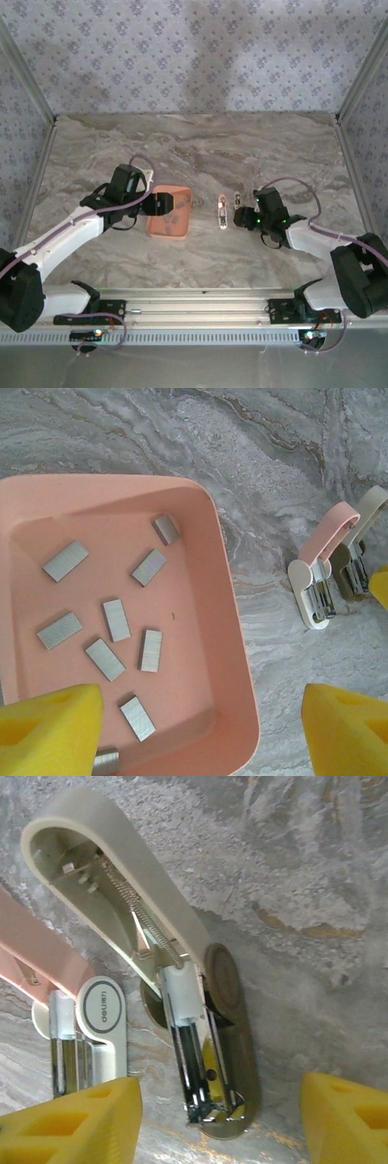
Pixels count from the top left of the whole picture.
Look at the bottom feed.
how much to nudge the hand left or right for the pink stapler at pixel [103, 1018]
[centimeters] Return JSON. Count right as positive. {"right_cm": -4.6}
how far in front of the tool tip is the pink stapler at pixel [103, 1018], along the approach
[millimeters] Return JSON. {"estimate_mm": 36}
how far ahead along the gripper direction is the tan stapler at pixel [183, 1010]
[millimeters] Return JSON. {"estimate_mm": 18}
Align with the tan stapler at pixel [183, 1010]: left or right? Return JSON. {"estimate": "left"}
